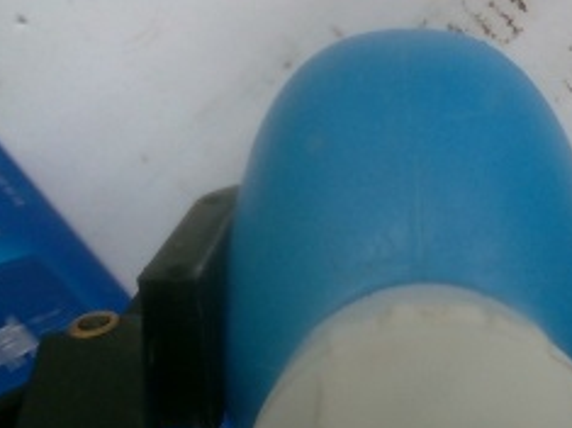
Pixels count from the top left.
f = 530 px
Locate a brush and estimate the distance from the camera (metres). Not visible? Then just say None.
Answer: None
